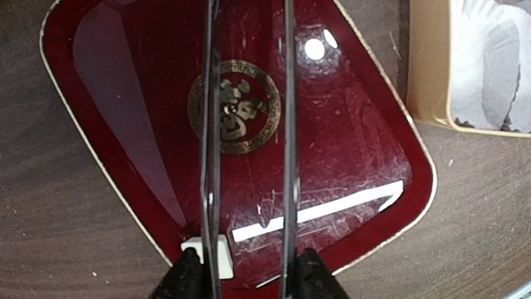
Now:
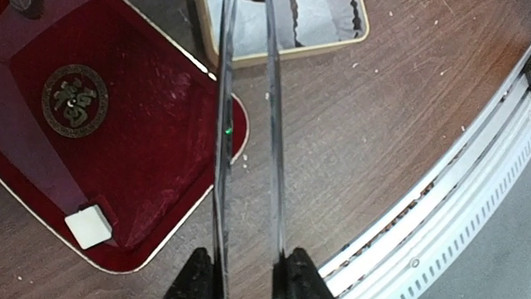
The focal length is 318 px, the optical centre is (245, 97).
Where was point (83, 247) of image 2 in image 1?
hidden
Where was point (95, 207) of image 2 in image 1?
[222, 237]
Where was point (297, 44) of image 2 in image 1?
[506, 119]
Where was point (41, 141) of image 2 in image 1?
[174, 142]
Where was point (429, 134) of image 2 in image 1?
out of view
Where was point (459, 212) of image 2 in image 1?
out of view
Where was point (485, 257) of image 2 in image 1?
out of view
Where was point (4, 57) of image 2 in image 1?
[148, 23]
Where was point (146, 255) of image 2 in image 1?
out of view
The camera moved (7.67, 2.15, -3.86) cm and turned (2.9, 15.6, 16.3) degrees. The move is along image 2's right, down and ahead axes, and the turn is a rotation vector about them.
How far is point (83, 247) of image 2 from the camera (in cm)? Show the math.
Match in image 1: hidden, so can't triangulate
Depth by eye ≈ 19.6 cm
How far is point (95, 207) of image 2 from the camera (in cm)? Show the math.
Match in image 1: (222, 237)
Lens distortion: too large to triangulate
Depth by eye ≈ 20.6 cm
